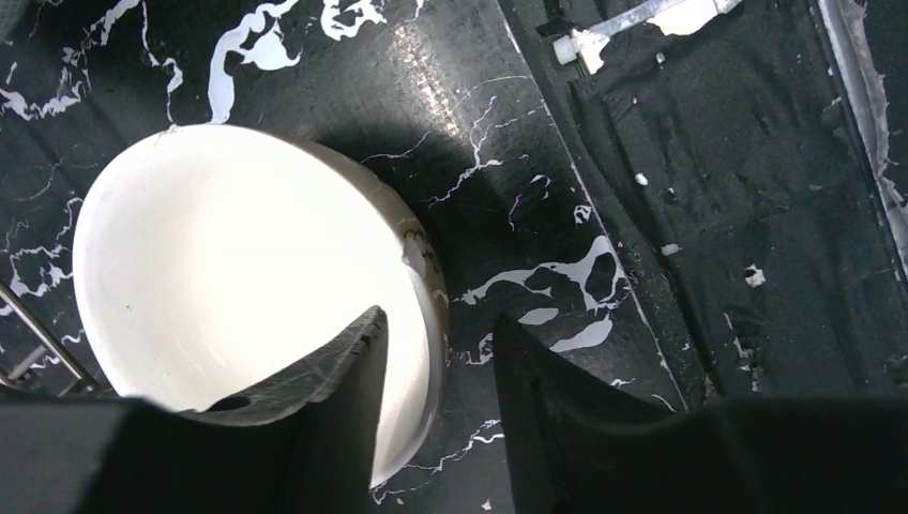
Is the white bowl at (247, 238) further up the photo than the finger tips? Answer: yes
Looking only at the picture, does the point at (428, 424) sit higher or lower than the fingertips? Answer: lower
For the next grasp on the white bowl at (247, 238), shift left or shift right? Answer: left
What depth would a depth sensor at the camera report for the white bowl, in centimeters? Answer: 16
